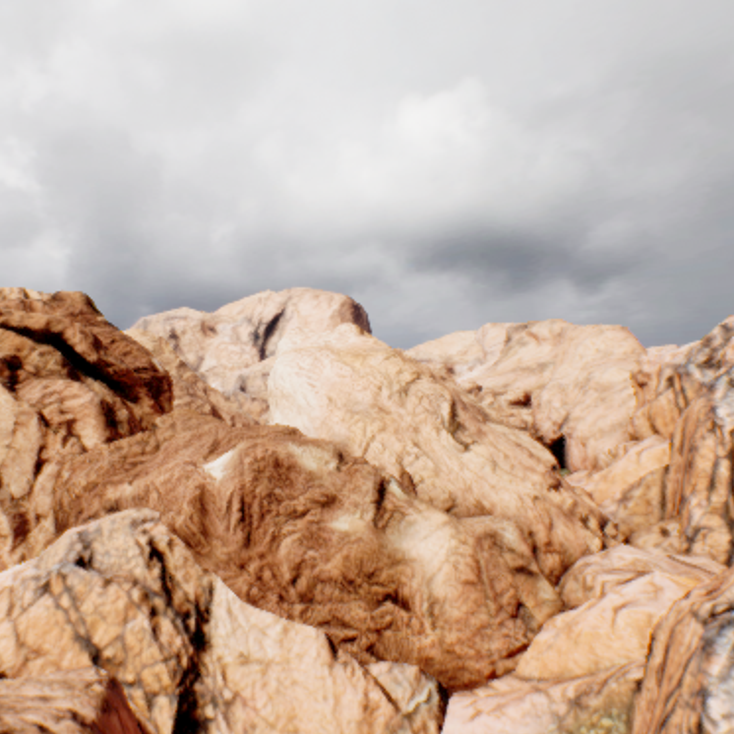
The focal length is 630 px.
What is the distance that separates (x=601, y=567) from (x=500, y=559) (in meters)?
4.80

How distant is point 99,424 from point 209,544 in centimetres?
1557

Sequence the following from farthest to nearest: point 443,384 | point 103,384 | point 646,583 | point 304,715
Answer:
point 103,384 → point 443,384 → point 646,583 → point 304,715

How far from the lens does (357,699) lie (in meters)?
26.3

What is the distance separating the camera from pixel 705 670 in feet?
58.5

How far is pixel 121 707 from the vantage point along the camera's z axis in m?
9.62

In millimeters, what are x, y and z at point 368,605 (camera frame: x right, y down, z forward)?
(-105, 10434, 28849)

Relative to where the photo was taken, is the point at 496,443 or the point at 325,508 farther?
the point at 496,443

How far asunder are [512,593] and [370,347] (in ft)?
59.9

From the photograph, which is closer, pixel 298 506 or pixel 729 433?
pixel 298 506

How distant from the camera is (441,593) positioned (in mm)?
29589

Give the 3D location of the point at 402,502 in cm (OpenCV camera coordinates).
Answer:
(152, 652, 3154)

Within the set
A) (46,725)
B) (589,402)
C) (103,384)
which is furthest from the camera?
(589,402)

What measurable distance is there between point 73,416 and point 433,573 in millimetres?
24343

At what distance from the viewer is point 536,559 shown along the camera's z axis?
116ft

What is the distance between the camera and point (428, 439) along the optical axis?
38.1m

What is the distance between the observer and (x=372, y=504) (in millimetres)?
30672

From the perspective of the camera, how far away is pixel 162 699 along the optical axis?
2417cm

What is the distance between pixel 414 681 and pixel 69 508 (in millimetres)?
19619

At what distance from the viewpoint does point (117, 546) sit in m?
27.1

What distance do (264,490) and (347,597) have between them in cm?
586

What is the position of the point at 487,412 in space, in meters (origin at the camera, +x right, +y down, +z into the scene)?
(8.39, 3.19, 47.54)

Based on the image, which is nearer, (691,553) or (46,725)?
(46,725)
